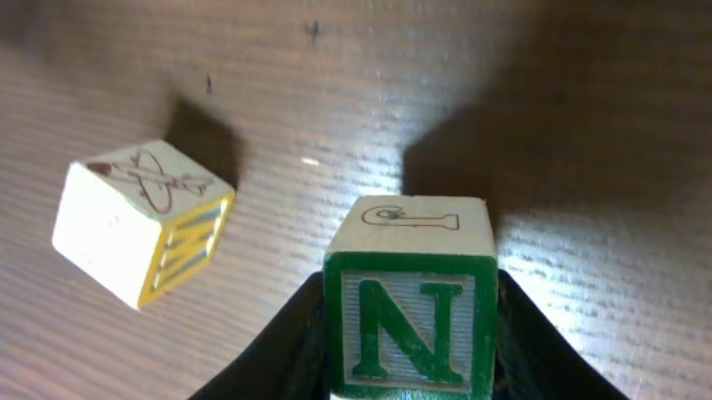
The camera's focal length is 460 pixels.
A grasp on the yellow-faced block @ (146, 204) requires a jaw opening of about 4.6cm.
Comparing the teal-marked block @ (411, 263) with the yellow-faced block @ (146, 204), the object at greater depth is the yellow-faced block.
